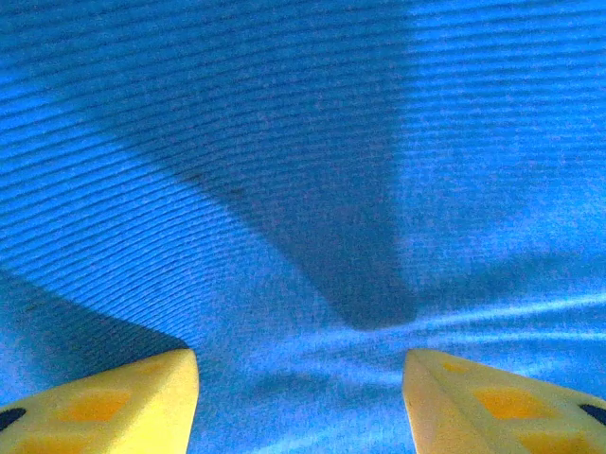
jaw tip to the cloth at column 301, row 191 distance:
0.05 meters
